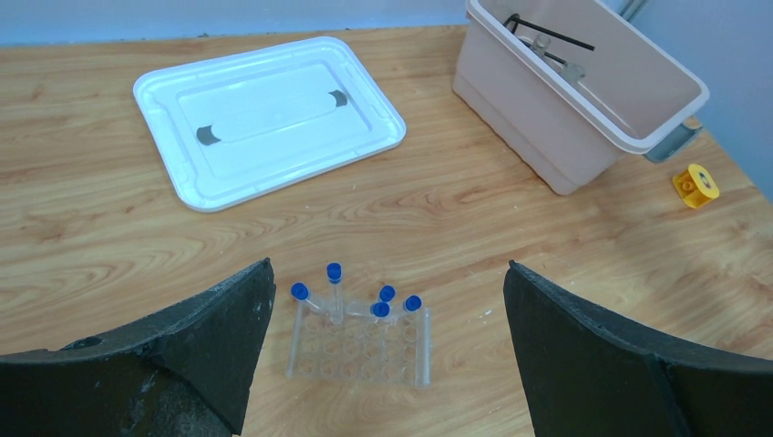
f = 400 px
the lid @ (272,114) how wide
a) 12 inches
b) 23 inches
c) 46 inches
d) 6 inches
a
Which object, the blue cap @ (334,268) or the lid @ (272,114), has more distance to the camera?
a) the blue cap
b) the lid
b
